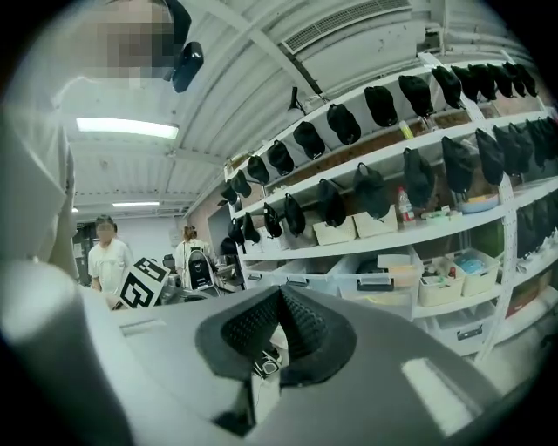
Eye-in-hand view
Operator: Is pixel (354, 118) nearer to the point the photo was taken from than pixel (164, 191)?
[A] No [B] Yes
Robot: [B]
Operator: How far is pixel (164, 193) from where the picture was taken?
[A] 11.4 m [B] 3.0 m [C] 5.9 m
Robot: [B]
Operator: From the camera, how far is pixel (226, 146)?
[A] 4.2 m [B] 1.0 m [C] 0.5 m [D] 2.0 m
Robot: [D]
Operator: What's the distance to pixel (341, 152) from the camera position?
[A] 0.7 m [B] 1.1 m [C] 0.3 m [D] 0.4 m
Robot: [B]
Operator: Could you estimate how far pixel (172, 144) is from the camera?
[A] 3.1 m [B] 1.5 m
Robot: [B]
